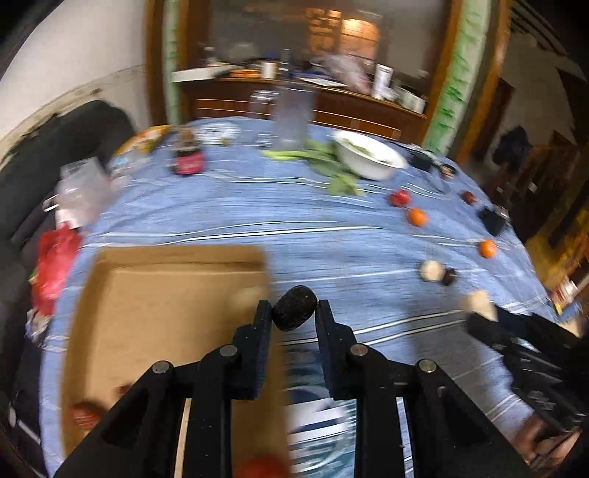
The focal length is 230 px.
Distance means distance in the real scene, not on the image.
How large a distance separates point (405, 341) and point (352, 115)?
90.0 cm

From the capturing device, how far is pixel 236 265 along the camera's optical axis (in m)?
0.233

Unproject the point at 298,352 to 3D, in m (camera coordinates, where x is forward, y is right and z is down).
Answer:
(0.192, 0.004, 0.097)

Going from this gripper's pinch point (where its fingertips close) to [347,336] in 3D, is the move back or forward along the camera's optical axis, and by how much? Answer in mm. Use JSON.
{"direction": "back", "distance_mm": 45}

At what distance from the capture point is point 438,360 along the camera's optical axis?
0.628 ft

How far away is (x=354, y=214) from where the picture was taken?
32.2cm

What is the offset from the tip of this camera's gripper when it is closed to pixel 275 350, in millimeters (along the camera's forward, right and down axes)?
(38, -14, 48)

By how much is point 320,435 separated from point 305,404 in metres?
0.033

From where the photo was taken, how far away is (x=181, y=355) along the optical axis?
0.559ft

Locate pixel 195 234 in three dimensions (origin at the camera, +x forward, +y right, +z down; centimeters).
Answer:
(26.2, -12.2, -1.7)

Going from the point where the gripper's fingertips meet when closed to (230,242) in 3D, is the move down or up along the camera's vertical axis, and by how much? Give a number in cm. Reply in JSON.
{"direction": "up", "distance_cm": 4.1}

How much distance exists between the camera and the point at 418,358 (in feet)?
0.634

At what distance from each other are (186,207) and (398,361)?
320 mm

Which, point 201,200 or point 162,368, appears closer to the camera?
point 162,368

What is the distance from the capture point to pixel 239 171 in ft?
1.210

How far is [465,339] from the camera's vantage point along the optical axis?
0.209 meters

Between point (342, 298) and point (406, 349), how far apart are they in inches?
3.66

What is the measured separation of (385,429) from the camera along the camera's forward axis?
0.039m

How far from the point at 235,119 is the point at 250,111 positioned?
0.440 m

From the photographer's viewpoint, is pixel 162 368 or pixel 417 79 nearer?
pixel 162 368

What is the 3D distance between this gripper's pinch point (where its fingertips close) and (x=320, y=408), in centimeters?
11.0

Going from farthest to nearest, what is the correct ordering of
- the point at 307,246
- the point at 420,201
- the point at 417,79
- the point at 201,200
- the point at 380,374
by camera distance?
the point at 417,79 → the point at 420,201 → the point at 201,200 → the point at 307,246 → the point at 380,374

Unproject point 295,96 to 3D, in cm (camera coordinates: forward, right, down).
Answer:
(33.7, 0.3, -26.9)

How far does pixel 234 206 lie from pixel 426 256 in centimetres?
28.3

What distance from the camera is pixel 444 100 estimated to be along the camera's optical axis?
74.5 centimetres

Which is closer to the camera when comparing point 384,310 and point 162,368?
point 162,368

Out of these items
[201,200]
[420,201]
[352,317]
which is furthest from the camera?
[420,201]
